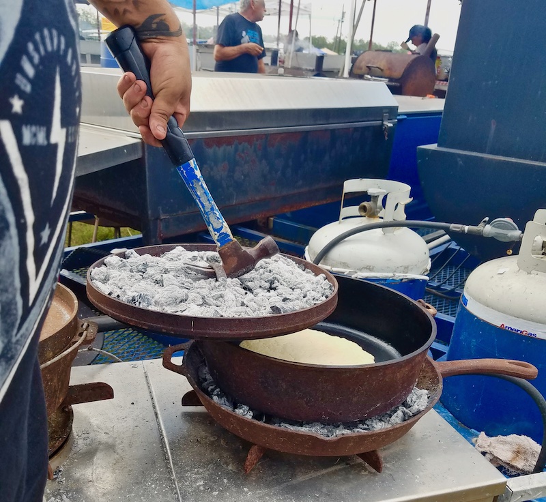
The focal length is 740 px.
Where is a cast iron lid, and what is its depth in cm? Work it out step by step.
Location: (211, 324)
Opposite edges: (90, 299), (329, 314)
Span in the image = √((329 - 90)² + (314 - 299)²) = 239 px
Real span ≈ 29.5 cm
Depth = focal length × real span / span in the image = 740 × 29.5 / 239 = 91.3 cm
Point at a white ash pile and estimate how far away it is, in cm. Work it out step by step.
Location: (209, 293)
Opposite edges: (91, 277), (332, 291)
Span in the image = √((332 - 91)² + (291 - 277)²) = 241 px
Real span ≈ 32.4 cm
Depth = focal length × real span / span in the image = 740 × 32.4 / 241 = 99.5 cm
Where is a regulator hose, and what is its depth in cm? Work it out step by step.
Location: (427, 224)
Opposite edges: (319, 251), (519, 230)
Span in the image = √((519 - 319)² + (251 - 230)²) = 201 px
Real span ≈ 38.4 cm
Depth = focal length × real span / span in the image = 740 × 38.4 / 201 = 141.4 cm
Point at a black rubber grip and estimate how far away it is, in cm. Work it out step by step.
Location: (141, 71)
Opposite edges: (117, 30), (185, 162)
Span in the image = √((185 - 117)² + (162 - 30)²) = 148 px
Real span ≈ 19.7 cm
Depth = focal length × real span / span in the image = 740 × 19.7 / 148 = 98.5 cm
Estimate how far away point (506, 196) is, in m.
1.57
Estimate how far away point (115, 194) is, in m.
1.59
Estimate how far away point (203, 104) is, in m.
1.55
